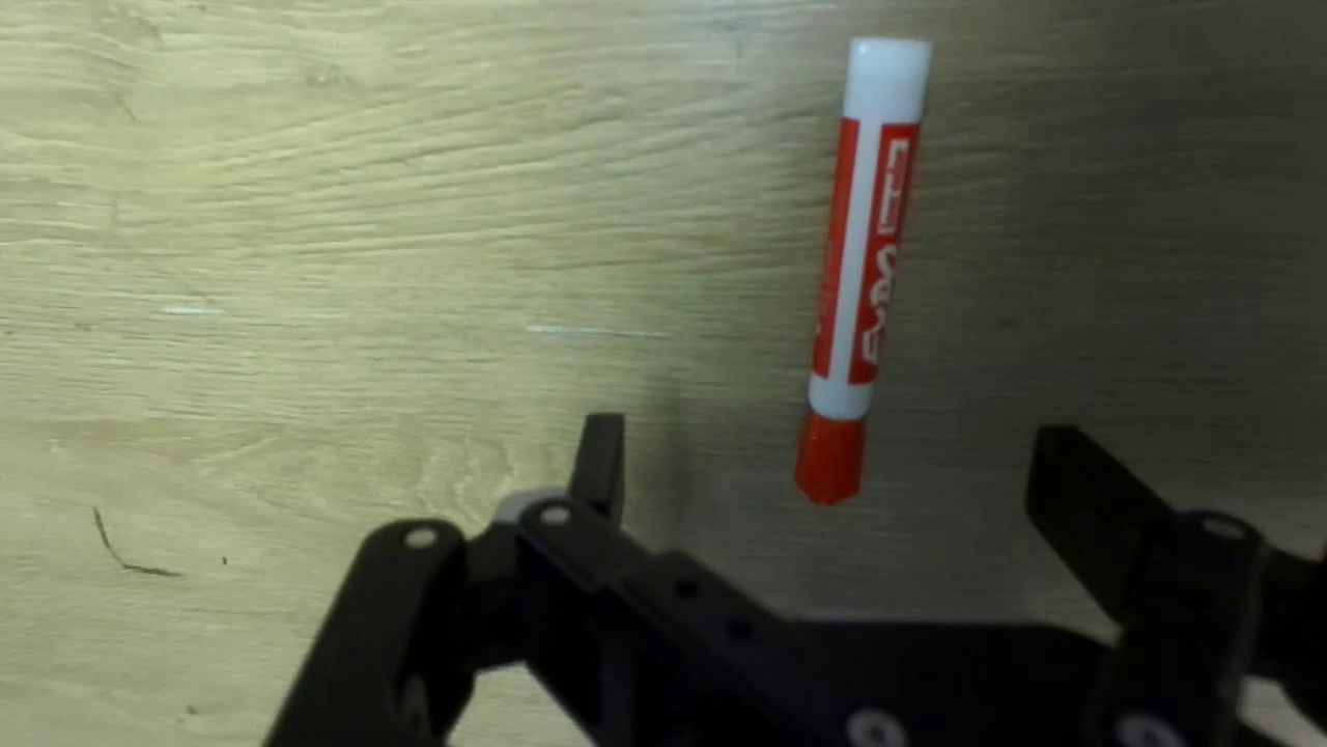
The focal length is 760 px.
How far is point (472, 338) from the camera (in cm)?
22.8
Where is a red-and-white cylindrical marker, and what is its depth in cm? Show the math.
Position in the image: (857, 270)
Edge pixels: (824, 266), (894, 276)
Apparent size = sqrt((894 - 824)^2 + (276 - 266)^2) = 71 px
Real size: about 1.7 cm
Depth = focal length * real size / apparent size = 760 * 1.7 / 71 = 18.2 cm
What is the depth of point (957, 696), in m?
0.084
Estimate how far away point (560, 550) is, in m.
0.108
